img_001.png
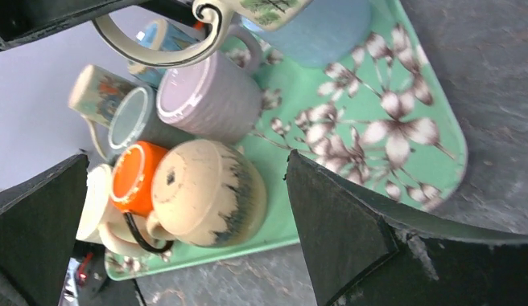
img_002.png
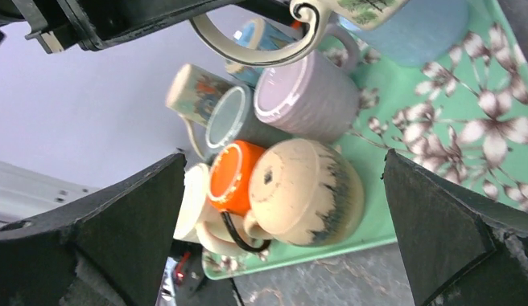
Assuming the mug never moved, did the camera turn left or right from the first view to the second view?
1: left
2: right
1
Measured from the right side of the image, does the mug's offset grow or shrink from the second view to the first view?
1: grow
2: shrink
1
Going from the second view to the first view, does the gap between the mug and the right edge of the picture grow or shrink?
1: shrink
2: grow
2
